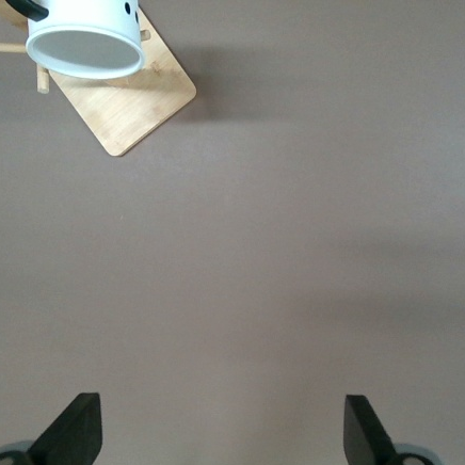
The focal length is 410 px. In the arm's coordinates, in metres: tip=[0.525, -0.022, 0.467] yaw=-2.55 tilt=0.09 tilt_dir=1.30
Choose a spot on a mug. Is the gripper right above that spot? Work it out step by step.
Mug: at (80, 37)
Going straight down, the gripper lands at: (262, 256)
Gap right in the picture ≈ -0.141 m
Gap up in the picture ≈ 0.224 m
Picture right, in the arm's axes = (cos(yaw), sin(yaw)) = (cos(-2.55), sin(-2.55)) = (-0.830, -0.558)
Picture up, in the arm's axes = (-sin(yaw), cos(yaw)) = (0.558, -0.830)
Move = gap right × picture right + gap up × picture up = -0.141 × (-0.830, -0.558) + 0.224 × (0.558, -0.830) = (0.242, -0.107) m
Goal = tip + move = (0.525, -0.022) + (0.242, -0.107) = (0.767, -0.129) m
Distance to move = √(0.242² + (-0.107)²) = 0.265 m
Lined up (within 0.02 m)? 0.265 ≥ 0.02, so no
